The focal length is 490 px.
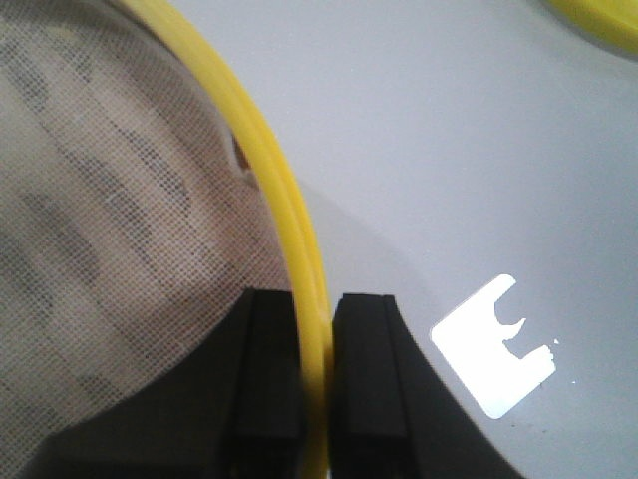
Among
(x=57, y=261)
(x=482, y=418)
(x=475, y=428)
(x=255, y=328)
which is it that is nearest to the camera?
(x=475, y=428)

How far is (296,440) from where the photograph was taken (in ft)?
0.233

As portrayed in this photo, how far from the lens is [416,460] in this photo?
66 mm

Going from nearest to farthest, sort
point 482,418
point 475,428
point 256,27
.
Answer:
point 475,428 → point 482,418 → point 256,27

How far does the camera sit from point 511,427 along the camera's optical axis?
0.229 metres

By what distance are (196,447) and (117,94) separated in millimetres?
118

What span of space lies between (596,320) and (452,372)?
7.7 cm

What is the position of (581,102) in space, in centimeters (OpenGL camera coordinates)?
(13.7, 6.0, -25.8)

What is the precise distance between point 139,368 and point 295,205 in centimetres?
7.9

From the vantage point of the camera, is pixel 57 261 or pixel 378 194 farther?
pixel 378 194

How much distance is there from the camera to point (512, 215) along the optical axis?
0.245m

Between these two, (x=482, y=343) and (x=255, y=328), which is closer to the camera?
(x=255, y=328)

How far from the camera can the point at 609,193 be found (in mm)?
251

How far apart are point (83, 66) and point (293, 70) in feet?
0.387

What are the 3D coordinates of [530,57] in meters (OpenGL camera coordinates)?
(0.111, 0.084, -0.259)

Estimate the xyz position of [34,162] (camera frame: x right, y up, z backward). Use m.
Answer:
(-0.085, 0.017, -0.148)

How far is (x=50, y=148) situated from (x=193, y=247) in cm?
5.3

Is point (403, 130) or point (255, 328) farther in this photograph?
point (403, 130)

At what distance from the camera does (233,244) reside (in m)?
0.148

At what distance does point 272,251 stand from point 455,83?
0.156 meters

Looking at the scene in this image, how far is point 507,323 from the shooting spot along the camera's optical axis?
0.237 meters

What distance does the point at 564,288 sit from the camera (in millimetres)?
242

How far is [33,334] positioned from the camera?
14.2 cm
